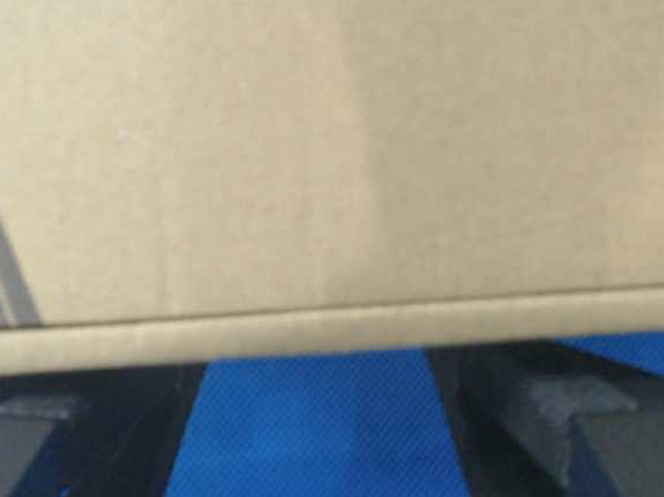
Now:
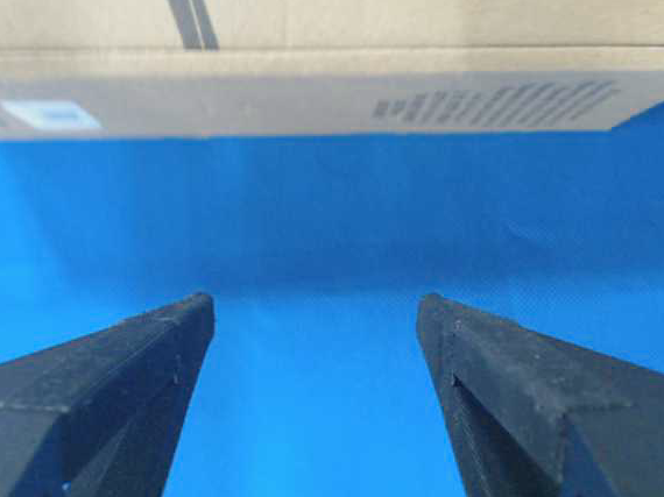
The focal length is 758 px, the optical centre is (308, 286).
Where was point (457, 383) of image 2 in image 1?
on the gripper
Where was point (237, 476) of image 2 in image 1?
out of view
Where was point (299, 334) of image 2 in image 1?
out of view
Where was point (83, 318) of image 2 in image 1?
out of view
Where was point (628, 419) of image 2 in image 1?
on the gripper
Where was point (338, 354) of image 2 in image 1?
out of view
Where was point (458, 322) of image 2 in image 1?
moved
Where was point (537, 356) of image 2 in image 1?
on the gripper
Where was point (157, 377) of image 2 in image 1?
on the gripper
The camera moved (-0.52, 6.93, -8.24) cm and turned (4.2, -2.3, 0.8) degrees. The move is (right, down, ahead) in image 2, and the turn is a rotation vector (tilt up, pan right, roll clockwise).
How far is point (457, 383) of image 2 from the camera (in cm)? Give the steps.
Match in image 1: it moves with the camera, so can't triangulate
Depth by eye ≈ 13.6 cm
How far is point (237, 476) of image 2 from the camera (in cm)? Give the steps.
Match in image 1: out of view, so can't triangulate
Depth by eye ≈ 25.0 cm
